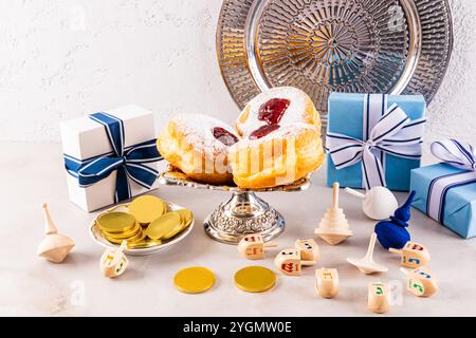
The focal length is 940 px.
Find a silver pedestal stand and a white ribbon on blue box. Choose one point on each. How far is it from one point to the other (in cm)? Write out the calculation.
Silver pedestal stand: at (238, 209), depth: about 95.7 cm
White ribbon on blue box: at (373, 139), depth: about 100.9 cm
Difference across the image: about 16.3 cm
Depth difference = 100.9 - 95.7 = 5.2 cm
Distance = sqrt(difference across the image^2 + depth difference^2) = sqrt(16.3^2 + 5.2^2) = 17.1 cm
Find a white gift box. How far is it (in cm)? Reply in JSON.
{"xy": [99, 145], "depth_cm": 98.9}
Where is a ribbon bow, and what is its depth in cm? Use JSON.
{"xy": [116, 161], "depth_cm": 99.6}
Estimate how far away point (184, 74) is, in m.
1.152
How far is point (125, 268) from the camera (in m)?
0.888
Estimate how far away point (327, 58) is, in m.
1.088
